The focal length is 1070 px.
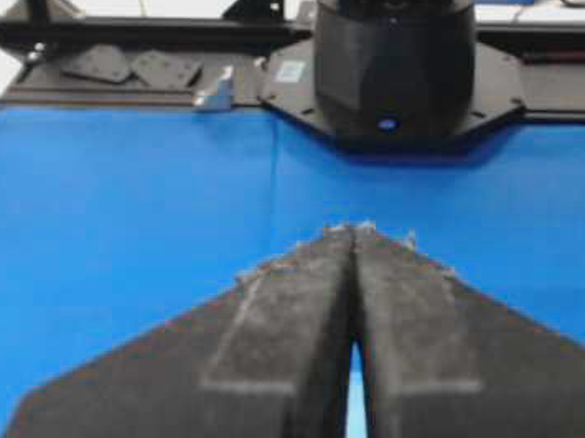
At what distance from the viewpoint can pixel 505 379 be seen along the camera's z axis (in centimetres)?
9.0

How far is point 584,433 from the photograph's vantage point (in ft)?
0.257

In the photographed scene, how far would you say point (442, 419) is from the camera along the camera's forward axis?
82 millimetres

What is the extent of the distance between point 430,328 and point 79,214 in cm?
61.1

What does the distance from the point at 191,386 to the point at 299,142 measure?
27.03 inches

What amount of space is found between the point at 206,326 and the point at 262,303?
11 mm

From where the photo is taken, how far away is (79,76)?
875 millimetres

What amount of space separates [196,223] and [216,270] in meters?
0.056

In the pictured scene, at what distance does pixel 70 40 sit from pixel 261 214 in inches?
12.69

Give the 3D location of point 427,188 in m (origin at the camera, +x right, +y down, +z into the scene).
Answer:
(0.091, -0.020, 0.714)

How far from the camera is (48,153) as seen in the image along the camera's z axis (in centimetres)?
76.8

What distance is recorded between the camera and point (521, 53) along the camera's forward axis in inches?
35.14

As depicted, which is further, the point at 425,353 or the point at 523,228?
the point at 523,228

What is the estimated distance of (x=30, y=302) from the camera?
0.619 meters

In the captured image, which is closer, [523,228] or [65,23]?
[523,228]

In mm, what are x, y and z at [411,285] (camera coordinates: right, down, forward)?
(13, 8, 121)

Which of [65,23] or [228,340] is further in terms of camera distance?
[65,23]

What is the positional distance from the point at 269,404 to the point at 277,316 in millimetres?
26

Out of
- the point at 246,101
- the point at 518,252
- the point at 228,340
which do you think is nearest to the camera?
the point at 228,340

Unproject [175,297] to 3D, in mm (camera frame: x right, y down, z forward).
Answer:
(-67, 45, 619)

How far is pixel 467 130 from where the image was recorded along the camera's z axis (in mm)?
741

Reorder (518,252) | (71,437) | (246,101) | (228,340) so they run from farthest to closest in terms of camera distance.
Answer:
1. (246,101)
2. (518,252)
3. (228,340)
4. (71,437)

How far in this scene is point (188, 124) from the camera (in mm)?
804
